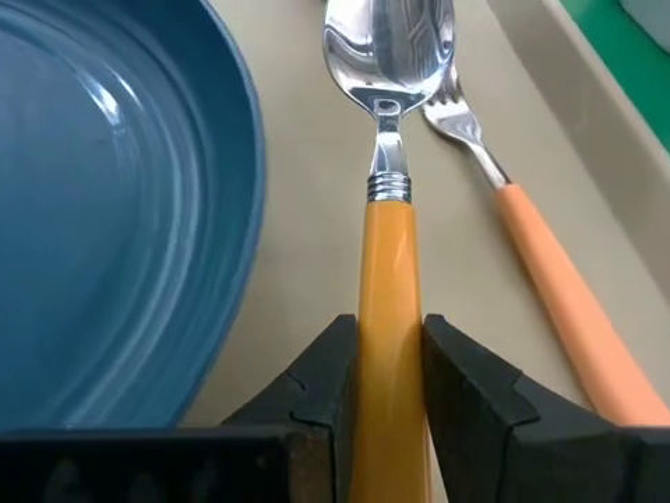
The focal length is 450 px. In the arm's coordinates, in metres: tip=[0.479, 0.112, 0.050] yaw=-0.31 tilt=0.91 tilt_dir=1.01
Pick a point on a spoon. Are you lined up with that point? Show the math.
Spoon: pixel (388, 210)
Spot straight below the gripper: (389, 334)
Error right in the image: about -0.004 m
Error up in the image: about 0.028 m
Image right, in the arm's axes = (cos(yaw), sin(yaw)) = (cos(-0.31), sin(-0.31)) = (0.952, -0.305)
Image up, in the arm's axes = (-sin(yaw), cos(yaw)) = (0.305, 0.952)
Move = error right * image right + error up * image up = -0.004 * (0.952, -0.305) + 0.028 * (0.305, 0.952) = (0.005, 0.028) m
Goal = tip + move = (0.479, 0.112) + (0.005, 0.028) = (0.484, 0.140) m
Length of the move = sqrt(0.005^2 + 0.028^2) = 0.028 m
Lined up (within 0.02 m)? 0.028 >= 0.02, so no
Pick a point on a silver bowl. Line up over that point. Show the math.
Silver bowl: pixel (388, 41)
Spot straight below the gripper: (389, 334)
Error right in the image: about -0.003 m
Error up in the image: about 0.086 m
Image right, in the arm's axes = (cos(yaw), sin(yaw)) = (cos(-0.31), sin(-0.31)) = (0.952, -0.305)
Image up, in the arm's axes = (-sin(yaw), cos(yaw)) = (0.305, 0.952)
Move = error right * image right + error up * image up = -0.003 * (0.952, -0.305) + 0.086 * (0.305, 0.952) = (0.023, 0.083) m
Goal = tip + move = (0.479, 0.112) + (0.023, 0.083) = (0.502, 0.195) m
Length of the move = sqrt(0.023^2 + 0.083^2) = 0.086 m
Already lined up (within 0.02 m)? 0.086 >= 0.02, so no
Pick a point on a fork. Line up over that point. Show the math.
Fork: pixel (553, 285)
Spot straight below the gripper: (389, 334)
Error right in the image: about 0.072 m
Error up in the image: about 0.034 m
Image right, in the arm's axes = (cos(yaw), sin(yaw)) = (cos(-0.31), sin(-0.31)) = (0.952, -0.305)
Image up, in the arm's axes = (-sin(yaw), cos(yaw)) = (0.305, 0.952)
Move = error right * image right + error up * image up = 0.072 * (0.952, -0.305) + 0.034 * (0.305, 0.952) = (0.079, 0.010) m
Goal = tip + move = (0.479, 0.112) + (0.079, 0.010) = (0.558, 0.122) m
Length of the move = sqrt(0.079^2 + 0.010^2) = 0.080 m
Already lined up (within 0.02 m)? 0.080 >= 0.02, so no
